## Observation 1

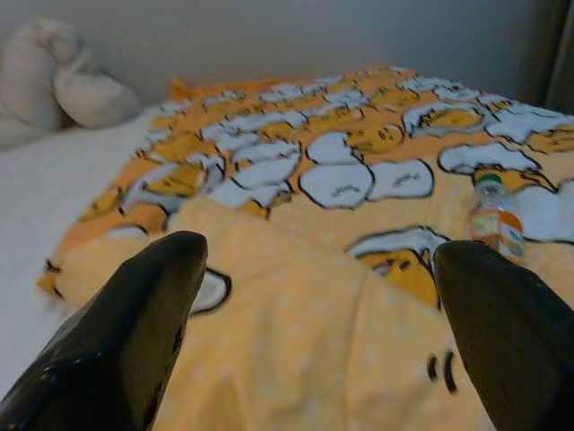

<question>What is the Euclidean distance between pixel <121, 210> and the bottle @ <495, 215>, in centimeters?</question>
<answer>49.8 cm</answer>
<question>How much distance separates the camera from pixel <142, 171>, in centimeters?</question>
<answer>68.3 cm</answer>
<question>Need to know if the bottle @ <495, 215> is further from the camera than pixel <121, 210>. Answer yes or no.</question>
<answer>no</answer>
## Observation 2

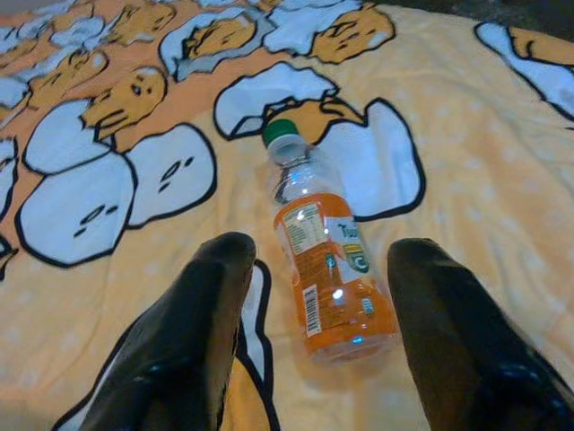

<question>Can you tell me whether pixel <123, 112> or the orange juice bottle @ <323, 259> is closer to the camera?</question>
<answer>the orange juice bottle @ <323, 259></answer>
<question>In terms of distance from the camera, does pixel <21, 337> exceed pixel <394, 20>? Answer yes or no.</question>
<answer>no</answer>
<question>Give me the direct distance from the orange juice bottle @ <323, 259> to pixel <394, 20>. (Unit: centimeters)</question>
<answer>37.5 cm</answer>
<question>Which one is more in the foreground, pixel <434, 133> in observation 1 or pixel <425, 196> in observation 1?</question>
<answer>pixel <425, 196> in observation 1</answer>
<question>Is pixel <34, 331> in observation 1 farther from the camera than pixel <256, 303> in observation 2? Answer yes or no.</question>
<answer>yes</answer>
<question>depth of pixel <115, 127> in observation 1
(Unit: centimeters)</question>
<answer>103.9 cm</answer>
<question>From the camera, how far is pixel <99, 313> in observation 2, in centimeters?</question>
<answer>25.2 cm</answer>
